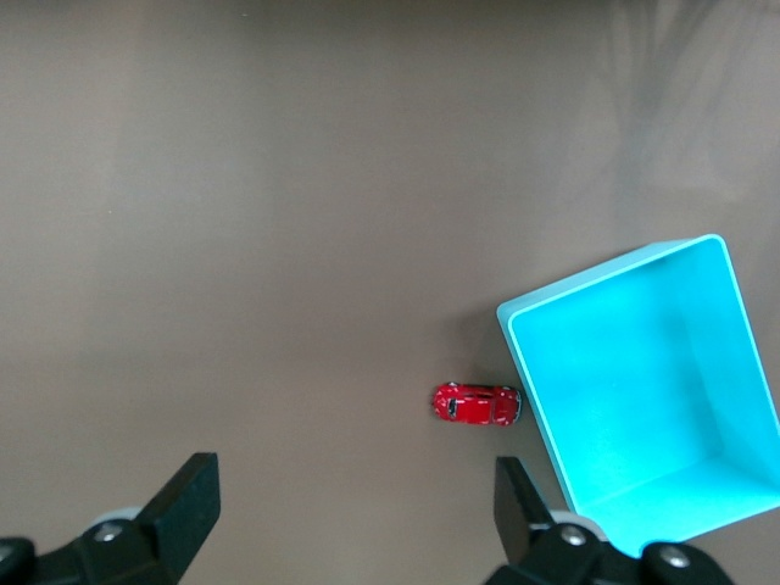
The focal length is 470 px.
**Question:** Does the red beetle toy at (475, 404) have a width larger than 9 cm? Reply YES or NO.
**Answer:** NO

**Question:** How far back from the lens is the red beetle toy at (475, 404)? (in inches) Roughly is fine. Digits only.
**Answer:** 23

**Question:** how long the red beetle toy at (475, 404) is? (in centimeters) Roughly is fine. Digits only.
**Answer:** 11

